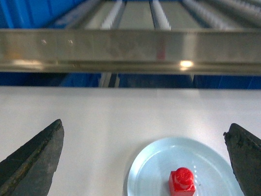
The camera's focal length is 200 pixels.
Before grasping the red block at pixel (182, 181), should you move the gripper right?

yes

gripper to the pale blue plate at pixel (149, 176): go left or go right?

right

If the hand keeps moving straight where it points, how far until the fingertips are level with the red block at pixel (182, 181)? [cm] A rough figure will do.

approx. 10 cm

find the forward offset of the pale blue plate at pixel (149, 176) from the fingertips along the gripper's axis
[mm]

approx. 136 mm

